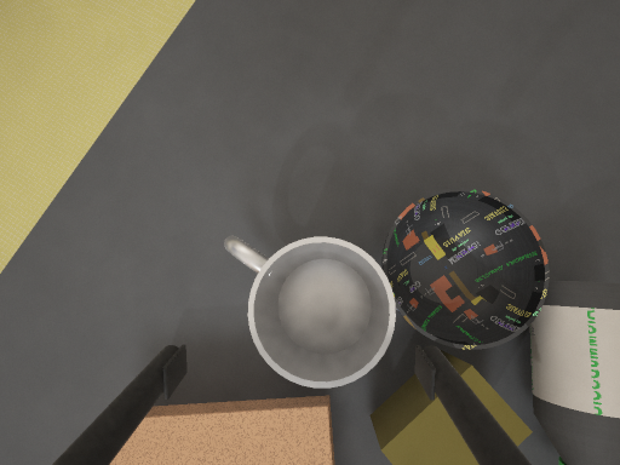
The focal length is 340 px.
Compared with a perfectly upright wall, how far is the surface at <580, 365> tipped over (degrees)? 53
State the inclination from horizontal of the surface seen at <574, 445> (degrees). 57
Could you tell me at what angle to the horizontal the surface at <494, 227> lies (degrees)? 60
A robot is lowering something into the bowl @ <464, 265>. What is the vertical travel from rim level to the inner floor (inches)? 1.6
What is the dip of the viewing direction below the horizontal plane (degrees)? 79
